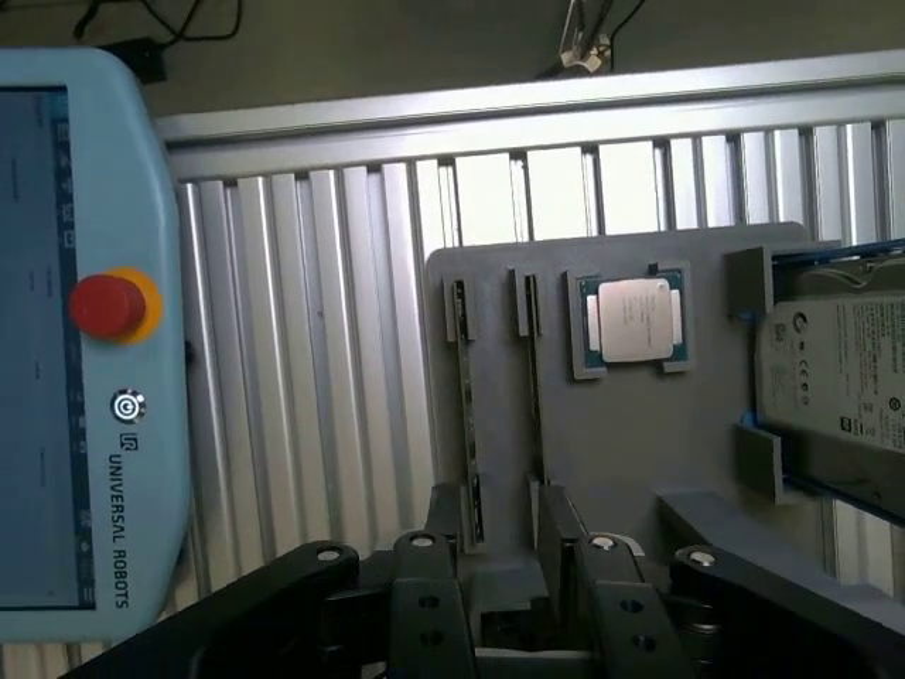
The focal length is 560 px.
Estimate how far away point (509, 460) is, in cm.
30.8
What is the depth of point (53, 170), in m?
0.272
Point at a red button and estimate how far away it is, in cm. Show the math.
Location: (105, 303)
Opposite edges: (106, 275), (106, 338)
Span in pixels = 338 - 275 = 63 px
Actual span ≈ 2.9 cm
Distance = focal length * actual span / span in pixels = 560 * 2.9 / 63 = 25.8 cm
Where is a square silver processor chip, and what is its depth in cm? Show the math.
Location: (637, 307)
Opposite edges: (636, 278), (641, 360)
Span in pixels = sqrt((641 - 636)^2 + (360 - 278)^2) = 82 px
Actual span ≈ 4.3 cm
Distance = focal length * actual span / span in pixels = 560 * 4.3 / 82 = 29.4 cm
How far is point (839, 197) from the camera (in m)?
0.309
